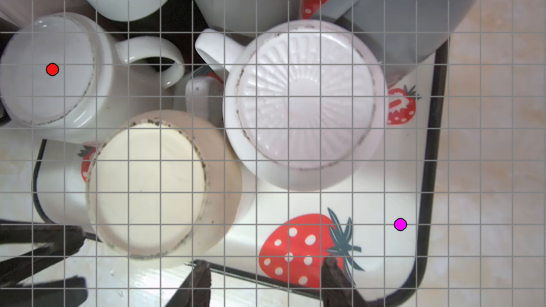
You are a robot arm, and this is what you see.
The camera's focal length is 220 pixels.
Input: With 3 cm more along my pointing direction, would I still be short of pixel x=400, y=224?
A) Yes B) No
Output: A) Yes
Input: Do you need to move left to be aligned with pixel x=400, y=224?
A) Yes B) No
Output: B) No
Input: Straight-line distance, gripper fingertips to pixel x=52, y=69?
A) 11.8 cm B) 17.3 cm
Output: B) 17.3 cm
